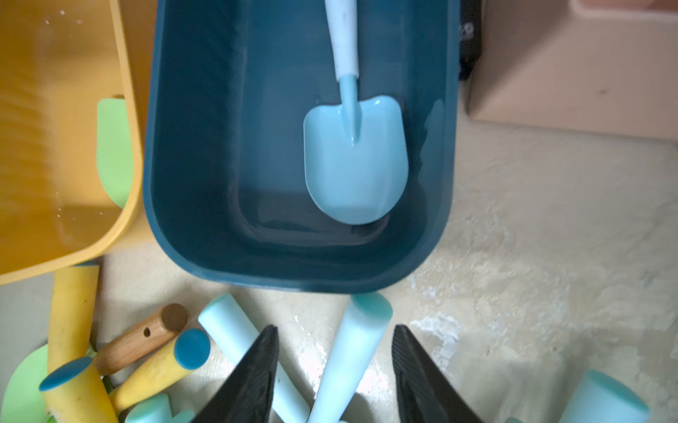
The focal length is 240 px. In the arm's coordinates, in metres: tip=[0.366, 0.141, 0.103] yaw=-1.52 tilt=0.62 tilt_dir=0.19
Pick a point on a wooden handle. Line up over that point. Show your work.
Wooden handle: pixel (156, 331)
Where the gripper would land: (344, 317)
Error right in the picture ≈ -0.133 m
Error up in the picture ≈ -0.018 m
Picture right, in the arm's axes = (cos(yaw), sin(yaw)) = (cos(-1.52), sin(-1.52)) = (0.051, -0.999)
Picture up, in the arm's axes = (-sin(yaw), cos(yaw)) = (0.999, 0.051)
Move = error right * picture right + error up * picture up = -0.133 * (0.051, -0.999) + (-0.018) * (0.999, 0.051) = (-0.025, 0.132) m
Target = tip + move = (0.366, 0.141) + (-0.025, 0.132) = (0.341, 0.273) m
Length of the move = sqrt((-0.025)^2 + 0.132^2) = 0.134 m
Lined up before the move (within 0.02 m)? 0.134 >= 0.02, so no
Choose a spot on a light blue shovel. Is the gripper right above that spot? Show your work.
Light blue shovel: pixel (354, 134)
Where the gripper would land: (344, 317)
Error right in the picture ≈ 0.006 m
Error up in the picture ≈ 0.109 m
Picture right, in the arm's axes = (cos(yaw), sin(yaw)) = (cos(-1.52), sin(-1.52)) = (0.051, -0.999)
Picture up, in the arm's axes = (-sin(yaw), cos(yaw)) = (0.999, 0.051)
Move = error right * picture right + error up * picture up = 0.006 * (0.051, -0.999) + 0.109 * (0.999, 0.051) = (0.109, 0.000) m
Target = tip + move = (0.366, 0.141) + (0.109, 0.000) = (0.475, 0.141) m
Length of the move = sqrt(0.109^2 + 0.000^2) = 0.109 m
Lined up (within 0.02 m)? 0.109 >= 0.02, so no
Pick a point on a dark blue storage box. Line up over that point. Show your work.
Dark blue storage box: pixel (243, 66)
Where the gripper would land: (344, 317)
Error right in the picture ≈ -0.083 m
Error up in the picture ≈ 0.172 m
Picture right, in the arm's axes = (cos(yaw), sin(yaw)) = (cos(-1.52), sin(-1.52)) = (0.051, -0.999)
Picture up, in the arm's axes = (-sin(yaw), cos(yaw)) = (0.999, 0.051)
Move = error right * picture right + error up * picture up = -0.083 * (0.051, -0.999) + 0.172 * (0.999, 0.051) = (0.168, 0.092) m
Target = tip + move = (0.366, 0.141) + (0.168, 0.092) = (0.534, 0.233) m
Length of the move = sqrt(0.168^2 + 0.092^2) = 0.192 m
Lined up before the move (within 0.02 m)? 0.192 >= 0.02, so no
